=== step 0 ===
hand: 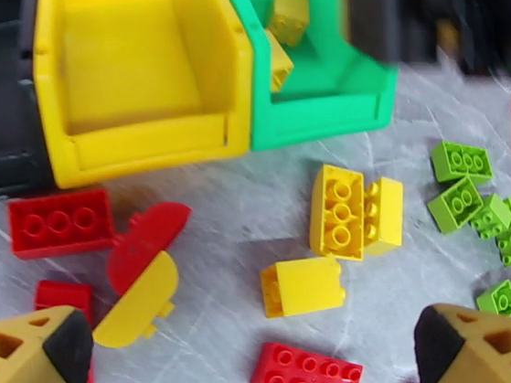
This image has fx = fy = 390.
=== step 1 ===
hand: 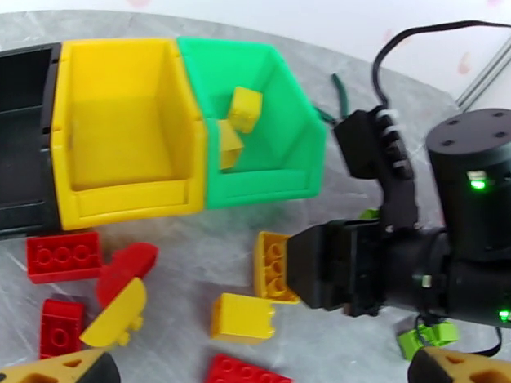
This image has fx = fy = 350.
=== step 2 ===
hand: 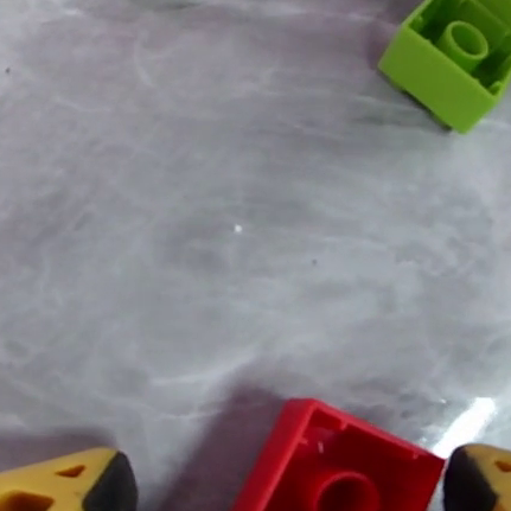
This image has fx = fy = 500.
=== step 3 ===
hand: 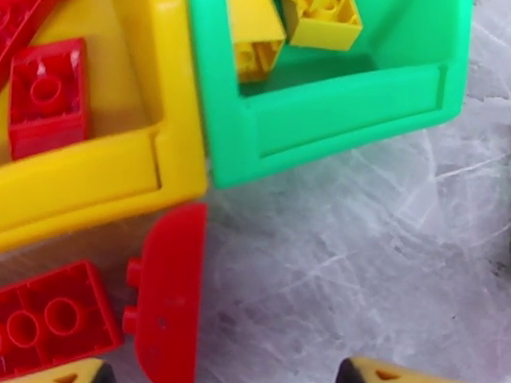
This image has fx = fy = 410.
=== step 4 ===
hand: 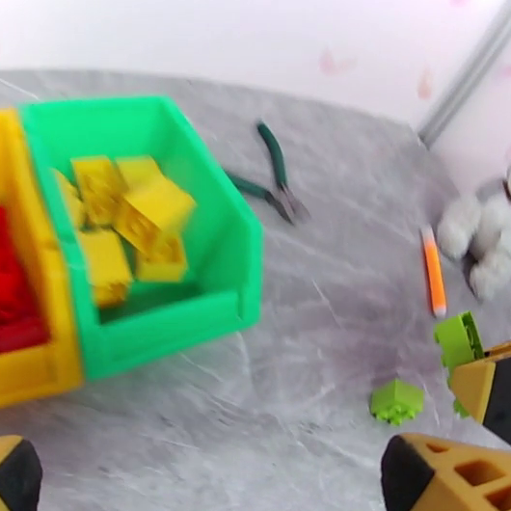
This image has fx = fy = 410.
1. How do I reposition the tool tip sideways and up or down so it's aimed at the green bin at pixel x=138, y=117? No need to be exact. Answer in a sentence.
You point straight at the green bin at pixel x=138, y=117 after moving 0.06 m left and 0.05 m up.
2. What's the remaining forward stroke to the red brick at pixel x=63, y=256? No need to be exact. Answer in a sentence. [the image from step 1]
In the gripper's forward direction, the gap from the tips to the red brick at pixel x=63, y=256 measures 0.13 m.
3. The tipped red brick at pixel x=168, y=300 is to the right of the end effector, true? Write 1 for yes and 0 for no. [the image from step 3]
0
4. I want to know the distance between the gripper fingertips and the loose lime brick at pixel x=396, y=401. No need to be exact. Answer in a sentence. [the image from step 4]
The loose lime brick at pixel x=396, y=401 is located 0.23 m from the end effector's fingertips.
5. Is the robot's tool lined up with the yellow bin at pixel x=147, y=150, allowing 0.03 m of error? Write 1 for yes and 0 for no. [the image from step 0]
0
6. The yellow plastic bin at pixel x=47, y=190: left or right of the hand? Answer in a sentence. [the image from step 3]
For alignment with the yellow plastic bin at pixel x=47, y=190, the direction of travel is left.
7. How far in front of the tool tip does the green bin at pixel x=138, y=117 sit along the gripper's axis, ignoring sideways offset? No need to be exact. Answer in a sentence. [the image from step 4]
The approach depth from the fingertips to the green bin at pixel x=138, y=117 is about 0.25 m.
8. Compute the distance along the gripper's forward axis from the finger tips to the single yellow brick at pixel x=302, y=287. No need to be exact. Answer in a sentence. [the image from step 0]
The single yellow brick at pixel x=302, y=287 lies ahead of the gripper tips, along the gripper axis, by 0.09 m.
